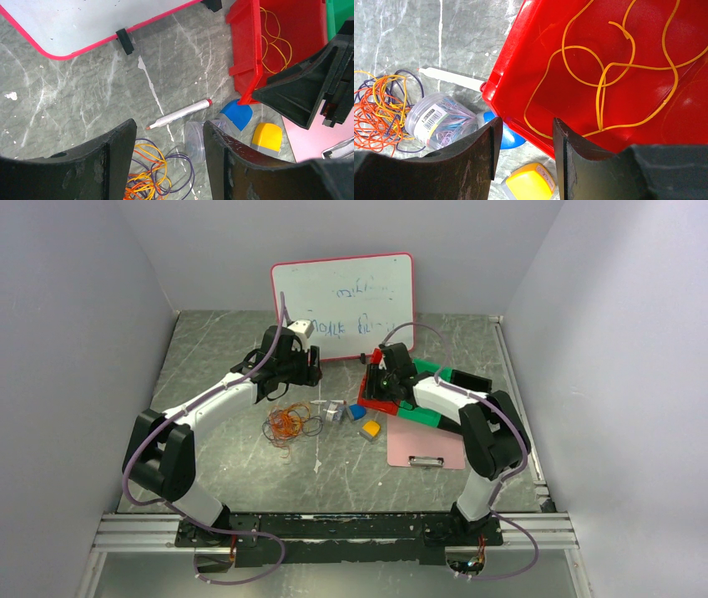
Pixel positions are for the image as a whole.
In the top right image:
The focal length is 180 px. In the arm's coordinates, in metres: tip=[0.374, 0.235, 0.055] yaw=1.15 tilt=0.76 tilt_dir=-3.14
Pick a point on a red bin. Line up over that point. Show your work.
Red bin: at (520, 79)
Spot straight below the gripper: (538, 114)
Error right in the picture: about -0.002 m
Error up in the picture: about 0.035 m
Picture right, in the arm's axes = (cos(yaw), sin(yaw)) = (cos(1.15), sin(1.15)) = (0.408, 0.913)
Picture up, in the arm's axes = (-sin(yaw), cos(yaw)) = (-0.913, 0.408)
Move = error right * picture right + error up * picture up = -0.002 * (0.408, 0.913) + 0.035 * (-0.913, 0.408) = (-0.033, 0.012) m
Goal = tip + move = (0.374, 0.235) + (-0.033, 0.012) = (0.341, 0.247) m
Length of the move = sqrt((-0.033)^2 + 0.012^2) = 0.035 m
Lined up already (within 0.02 m)? 0.035 >= 0.02, so no
